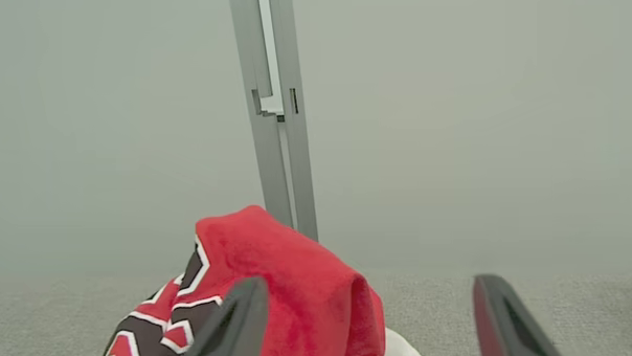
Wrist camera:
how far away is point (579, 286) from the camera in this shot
42.9 cm

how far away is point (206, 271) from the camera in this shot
25.9 cm

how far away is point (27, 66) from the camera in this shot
81.8 cm

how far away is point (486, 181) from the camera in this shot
75.0 cm

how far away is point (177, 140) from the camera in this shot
81.4 cm

